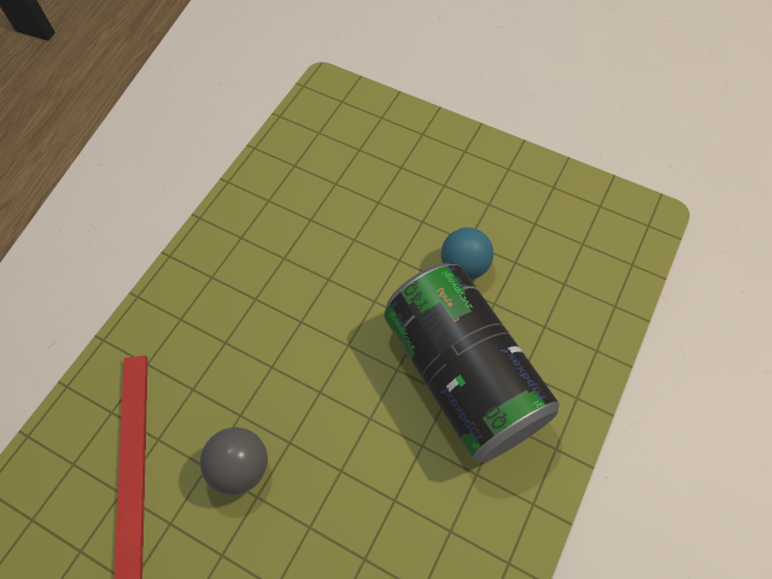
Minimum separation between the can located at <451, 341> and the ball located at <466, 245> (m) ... 0.007
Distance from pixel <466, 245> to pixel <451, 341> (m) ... 0.091
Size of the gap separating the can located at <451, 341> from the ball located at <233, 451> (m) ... 0.112
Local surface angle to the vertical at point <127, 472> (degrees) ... 90
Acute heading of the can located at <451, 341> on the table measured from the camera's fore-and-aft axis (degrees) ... 29
